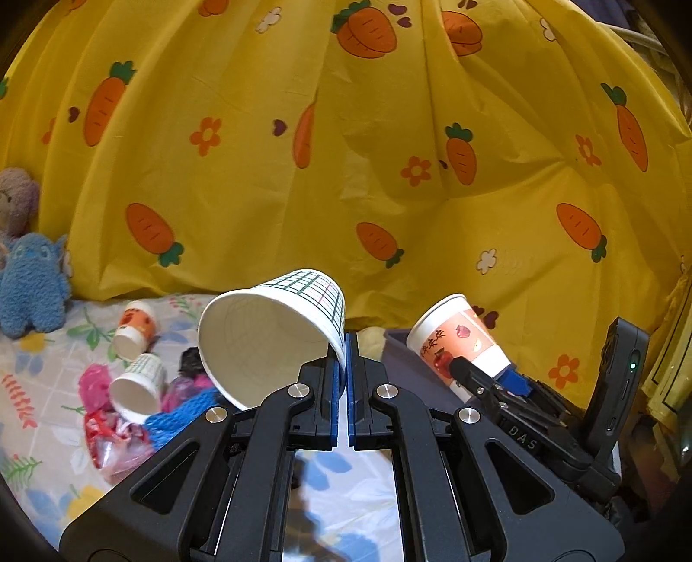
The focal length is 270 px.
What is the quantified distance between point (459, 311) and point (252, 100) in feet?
1.546

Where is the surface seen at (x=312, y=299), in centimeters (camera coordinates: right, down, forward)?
(-1.3, 1.1, 11.4)

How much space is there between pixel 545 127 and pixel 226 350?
2.355 feet

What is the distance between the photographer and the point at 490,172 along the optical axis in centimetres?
55.0

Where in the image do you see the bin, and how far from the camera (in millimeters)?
(407, 363), 414 millimeters

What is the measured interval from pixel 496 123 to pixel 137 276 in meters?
0.865

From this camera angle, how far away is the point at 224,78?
38.5 centimetres

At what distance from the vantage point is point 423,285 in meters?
0.762

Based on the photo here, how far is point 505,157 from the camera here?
1.613 feet

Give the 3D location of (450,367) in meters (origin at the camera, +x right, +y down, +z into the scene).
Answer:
(0.087, 0.073, 0.190)

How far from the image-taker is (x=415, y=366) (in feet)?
1.310

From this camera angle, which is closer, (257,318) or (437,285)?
(257,318)

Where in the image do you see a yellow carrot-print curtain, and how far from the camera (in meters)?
(346,151), 0.605 meters

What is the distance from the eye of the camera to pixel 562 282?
0.454 metres

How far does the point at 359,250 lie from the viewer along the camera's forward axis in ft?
2.287

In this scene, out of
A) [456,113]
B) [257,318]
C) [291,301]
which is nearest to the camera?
[291,301]

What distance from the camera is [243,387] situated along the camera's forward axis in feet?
0.413

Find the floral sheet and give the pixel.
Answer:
(43, 389)

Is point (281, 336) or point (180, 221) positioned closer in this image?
point (281, 336)

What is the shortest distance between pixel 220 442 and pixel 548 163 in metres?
0.730

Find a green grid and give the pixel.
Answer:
(277,333)
